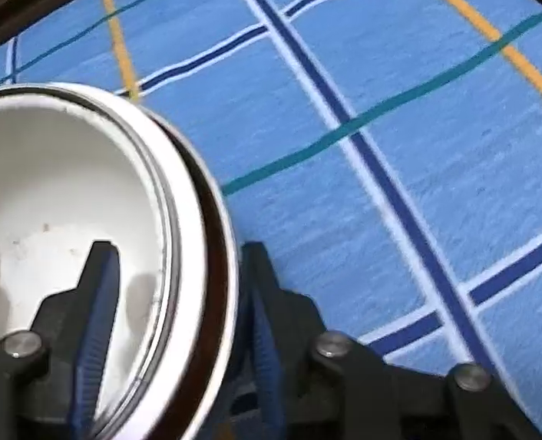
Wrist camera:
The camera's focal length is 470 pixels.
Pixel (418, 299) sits 145 mm from the camera.
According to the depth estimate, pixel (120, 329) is 124 mm from the camera.
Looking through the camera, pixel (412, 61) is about 185 mm away.
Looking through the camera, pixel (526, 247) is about 140 mm away.
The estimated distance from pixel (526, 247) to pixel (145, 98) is 180 mm.
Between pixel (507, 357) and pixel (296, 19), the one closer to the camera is pixel (507, 357).
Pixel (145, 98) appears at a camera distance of 218 mm.
